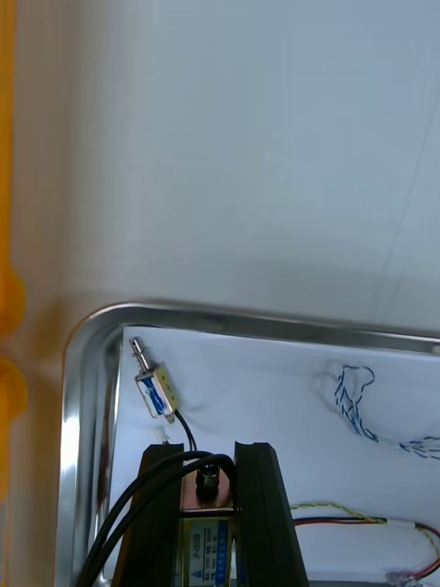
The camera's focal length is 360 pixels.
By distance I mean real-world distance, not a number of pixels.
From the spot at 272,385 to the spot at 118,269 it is 5 in.
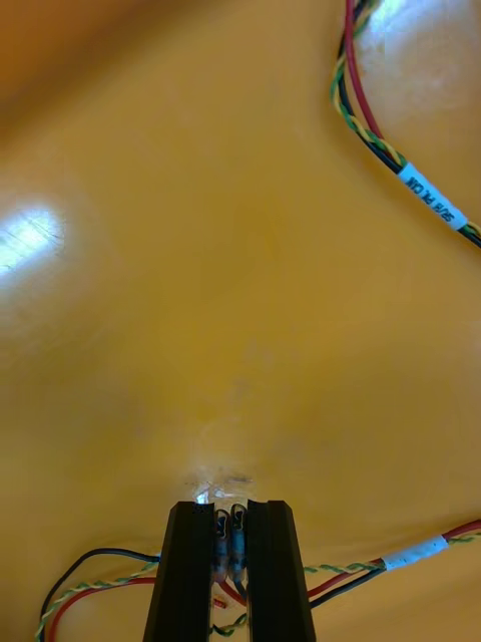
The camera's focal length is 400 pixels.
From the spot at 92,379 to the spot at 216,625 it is 5 in.
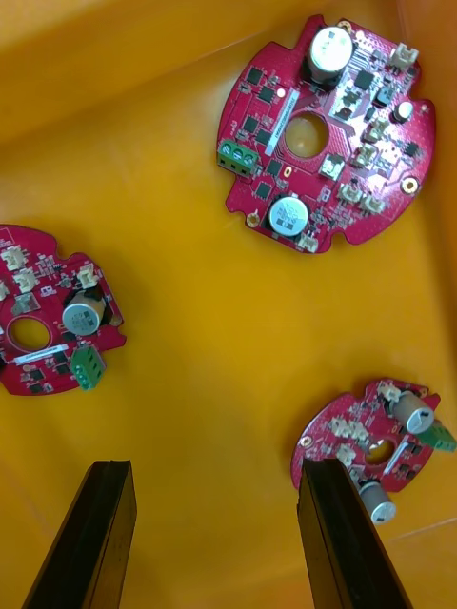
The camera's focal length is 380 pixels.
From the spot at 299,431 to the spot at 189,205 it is 5 in.
